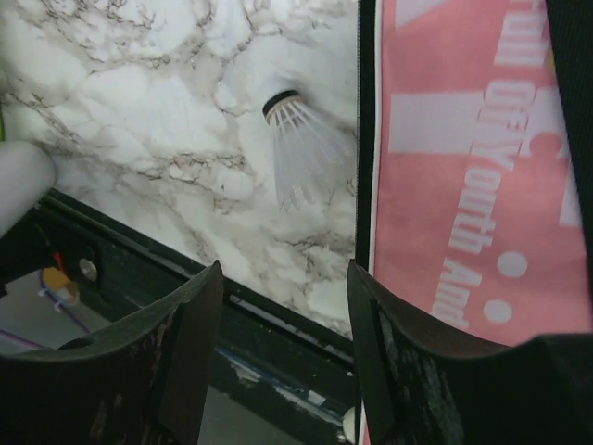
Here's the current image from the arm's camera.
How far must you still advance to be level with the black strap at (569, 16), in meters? 0.064
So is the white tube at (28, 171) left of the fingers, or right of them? left
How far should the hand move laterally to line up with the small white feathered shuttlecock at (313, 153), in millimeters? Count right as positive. 17
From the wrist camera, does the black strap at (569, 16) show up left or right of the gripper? right
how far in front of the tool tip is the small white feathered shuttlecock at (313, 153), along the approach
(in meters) 0.114
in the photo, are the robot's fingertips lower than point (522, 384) no
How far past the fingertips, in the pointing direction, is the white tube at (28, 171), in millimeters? 199
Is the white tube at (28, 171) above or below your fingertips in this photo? above
